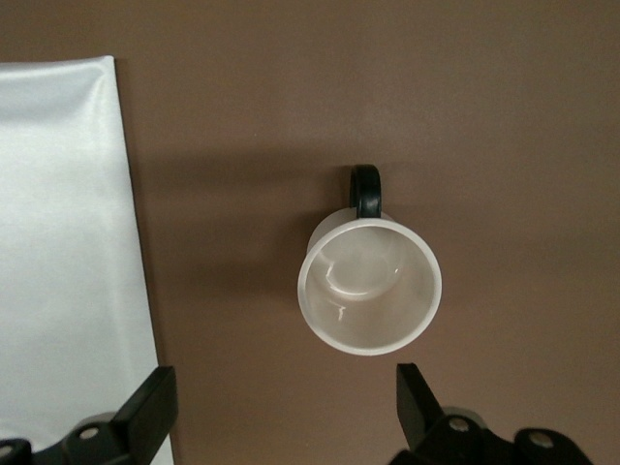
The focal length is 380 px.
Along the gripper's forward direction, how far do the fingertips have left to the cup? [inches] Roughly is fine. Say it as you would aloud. Seven inches
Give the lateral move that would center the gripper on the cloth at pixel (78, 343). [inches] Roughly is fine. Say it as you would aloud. Eight inches to the left
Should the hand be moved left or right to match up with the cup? Right
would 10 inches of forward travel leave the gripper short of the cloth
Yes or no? No
